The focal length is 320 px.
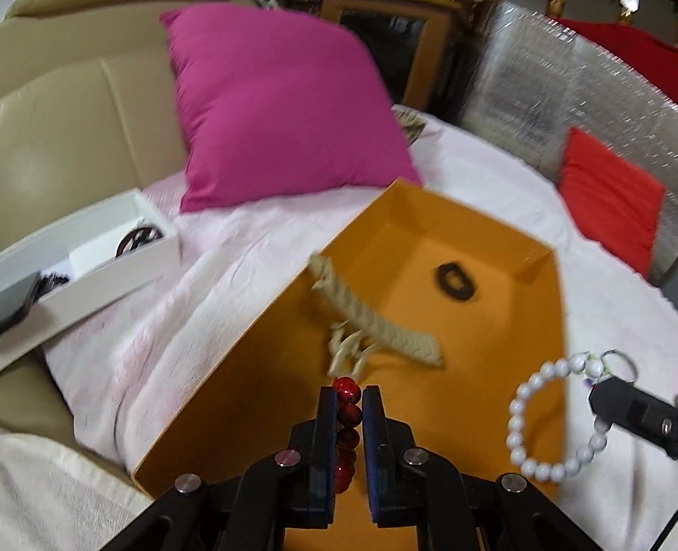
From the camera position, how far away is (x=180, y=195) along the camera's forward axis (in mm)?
367

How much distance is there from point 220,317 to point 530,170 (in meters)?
0.746

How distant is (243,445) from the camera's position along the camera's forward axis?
0.170 metres

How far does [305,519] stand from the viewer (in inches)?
2.30

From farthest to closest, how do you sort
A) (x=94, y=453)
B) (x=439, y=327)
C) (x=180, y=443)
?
(x=439, y=327)
(x=94, y=453)
(x=180, y=443)

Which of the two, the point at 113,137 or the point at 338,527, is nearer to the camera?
the point at 338,527

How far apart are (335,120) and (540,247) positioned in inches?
11.82

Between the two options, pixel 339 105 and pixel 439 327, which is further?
pixel 339 105

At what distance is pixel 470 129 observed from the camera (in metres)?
0.970

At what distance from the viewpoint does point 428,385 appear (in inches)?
8.58

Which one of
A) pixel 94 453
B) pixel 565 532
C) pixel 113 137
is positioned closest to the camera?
pixel 565 532

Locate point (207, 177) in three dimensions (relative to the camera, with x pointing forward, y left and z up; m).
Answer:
(0.342, 0.153, 0.119)

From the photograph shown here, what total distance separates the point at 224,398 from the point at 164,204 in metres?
0.285

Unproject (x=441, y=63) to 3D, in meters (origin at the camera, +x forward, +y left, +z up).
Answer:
(0.767, -0.296, 0.646)

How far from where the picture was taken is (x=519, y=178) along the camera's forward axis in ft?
1.948

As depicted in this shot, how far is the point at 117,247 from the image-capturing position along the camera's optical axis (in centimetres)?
26.2

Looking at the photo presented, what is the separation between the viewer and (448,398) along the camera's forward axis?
21.1 centimetres

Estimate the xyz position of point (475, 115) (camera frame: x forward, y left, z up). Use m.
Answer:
(0.935, -0.463, 0.566)

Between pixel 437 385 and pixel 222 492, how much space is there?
7.41 inches

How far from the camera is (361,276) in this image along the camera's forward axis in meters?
0.299

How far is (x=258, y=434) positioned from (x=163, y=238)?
189mm

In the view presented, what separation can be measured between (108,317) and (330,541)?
256 mm

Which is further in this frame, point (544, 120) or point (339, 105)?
point (544, 120)
